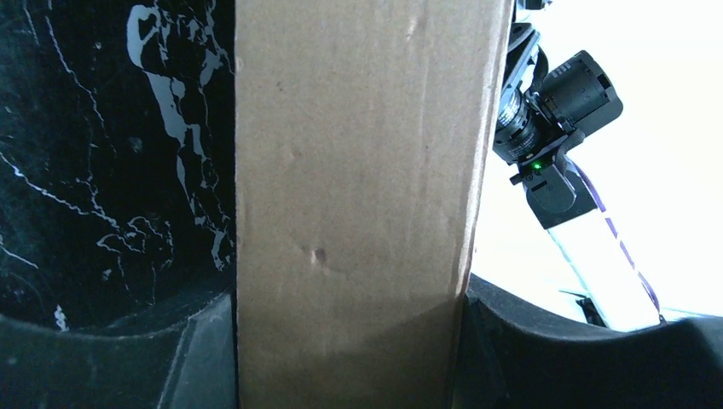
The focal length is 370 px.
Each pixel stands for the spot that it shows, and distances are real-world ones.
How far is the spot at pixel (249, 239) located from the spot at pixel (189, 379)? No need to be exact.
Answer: 3 cm
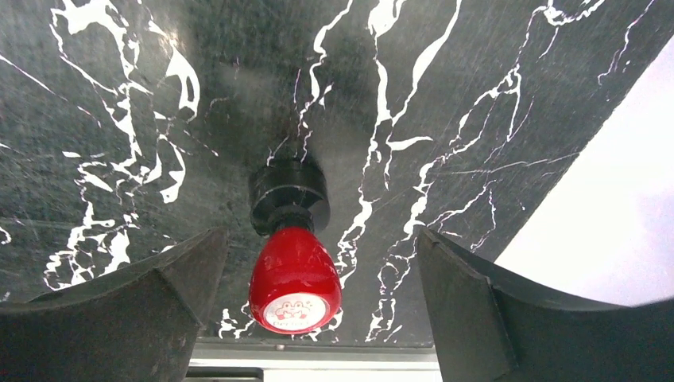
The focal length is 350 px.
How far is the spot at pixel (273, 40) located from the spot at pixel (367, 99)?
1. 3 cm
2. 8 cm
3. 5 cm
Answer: 3
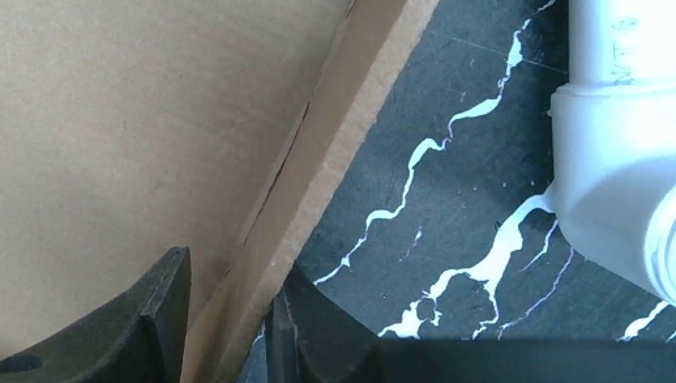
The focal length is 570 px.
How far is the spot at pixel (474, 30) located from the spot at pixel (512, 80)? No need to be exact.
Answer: 2 cm
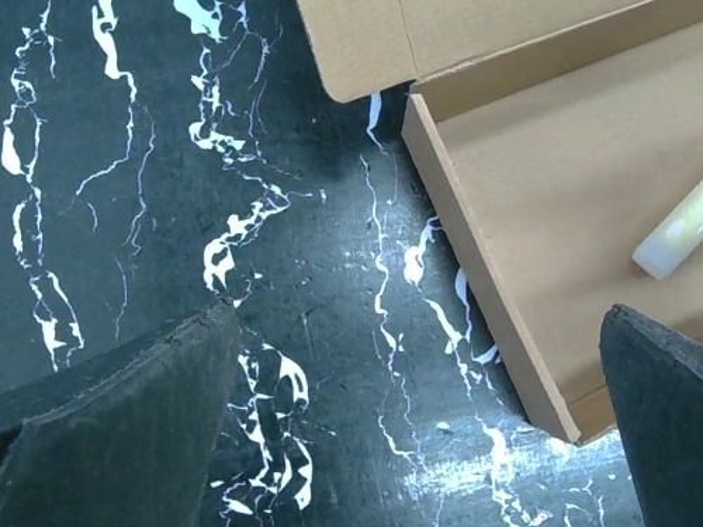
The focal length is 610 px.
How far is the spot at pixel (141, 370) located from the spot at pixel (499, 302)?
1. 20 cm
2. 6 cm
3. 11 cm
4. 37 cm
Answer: 1
